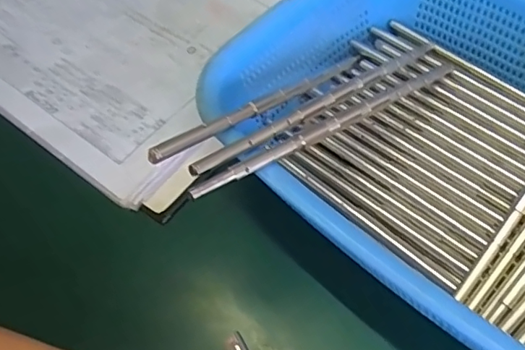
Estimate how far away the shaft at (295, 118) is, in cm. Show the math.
Opposite edges: (191, 173), (430, 45)
Physical size ≈ 16.2 cm
Apparent size = √((430 − 191)² + (173 − 45)²) = 271 px
Focal length ≈ 530 px
Depth = focal length × physical size ÷ apparent size = 530 × 16.2 ÷ 271 = 31.7 cm
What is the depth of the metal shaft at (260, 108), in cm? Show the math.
Opposite edges: (148, 159), (356, 58)
Physical size ≈ 13.7 cm
Apparent size = √((356 − 148)² + (159 − 58)²) = 231 px
Depth = focal length × physical size ÷ apparent size = 530 × 13.7 ÷ 231 = 31.4 cm
